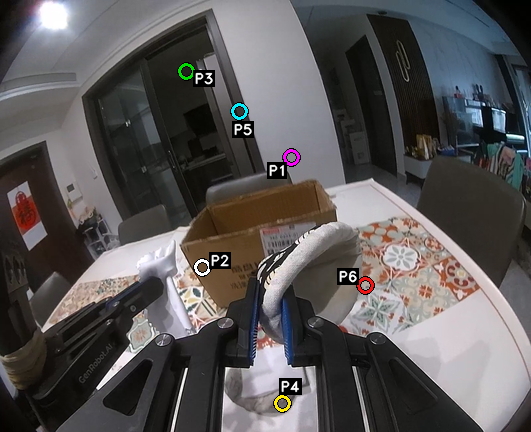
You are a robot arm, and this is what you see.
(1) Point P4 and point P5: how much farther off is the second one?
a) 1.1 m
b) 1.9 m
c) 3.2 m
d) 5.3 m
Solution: a
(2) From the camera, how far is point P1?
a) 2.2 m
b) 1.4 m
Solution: b
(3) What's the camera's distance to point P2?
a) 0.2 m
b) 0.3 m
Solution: b
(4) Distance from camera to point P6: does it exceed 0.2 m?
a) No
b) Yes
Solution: b
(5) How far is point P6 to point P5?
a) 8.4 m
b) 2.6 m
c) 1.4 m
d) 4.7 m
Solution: c
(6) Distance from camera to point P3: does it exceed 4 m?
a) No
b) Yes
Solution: a
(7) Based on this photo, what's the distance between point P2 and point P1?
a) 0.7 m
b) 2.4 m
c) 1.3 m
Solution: c
